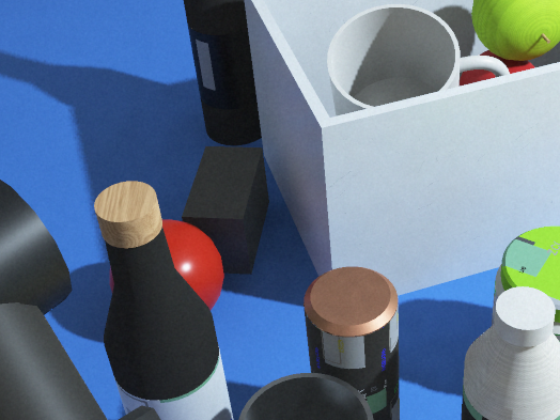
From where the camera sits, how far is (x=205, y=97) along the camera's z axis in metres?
0.85

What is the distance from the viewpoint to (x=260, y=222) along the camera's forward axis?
0.78 metres

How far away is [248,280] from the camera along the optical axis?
0.75 meters

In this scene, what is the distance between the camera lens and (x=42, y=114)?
0.94m

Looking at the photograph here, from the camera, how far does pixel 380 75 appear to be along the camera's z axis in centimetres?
75.7

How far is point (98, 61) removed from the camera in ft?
3.28

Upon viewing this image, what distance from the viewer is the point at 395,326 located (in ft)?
1.78

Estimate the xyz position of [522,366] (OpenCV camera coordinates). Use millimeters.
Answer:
(125, 81, 499)

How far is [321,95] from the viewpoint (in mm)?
826

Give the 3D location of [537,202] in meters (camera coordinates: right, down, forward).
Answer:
(0.186, -0.005, 0.699)

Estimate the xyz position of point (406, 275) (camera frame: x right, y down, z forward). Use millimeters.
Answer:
(93, 48, 708)

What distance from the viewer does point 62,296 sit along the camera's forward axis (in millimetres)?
343
